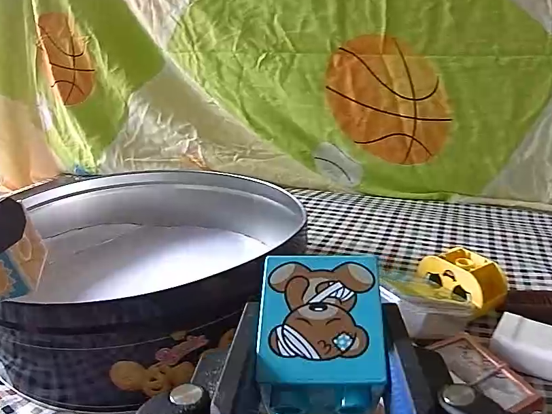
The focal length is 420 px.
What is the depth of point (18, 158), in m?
0.657
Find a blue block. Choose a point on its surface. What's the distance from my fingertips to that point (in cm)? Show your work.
Where the fingertips would meet: pixel (321, 322), depth ≈ 12.9 cm
Blue block: pixel (319, 332), depth ≈ 10.0 cm
Ahead = object depth − fingertip depth = 10.0 − 12.9 = -2.9 cm
Right of the fingertips ≈ -0.1 cm
Down from the fingertips ≈ -0.6 cm
Straight-line distance = √(ahead² + right² + down²) = √((-2.9)² + (-0.1)² + (-0.6)²) = 3.0 cm
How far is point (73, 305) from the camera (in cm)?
16.1
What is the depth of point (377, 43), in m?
0.470
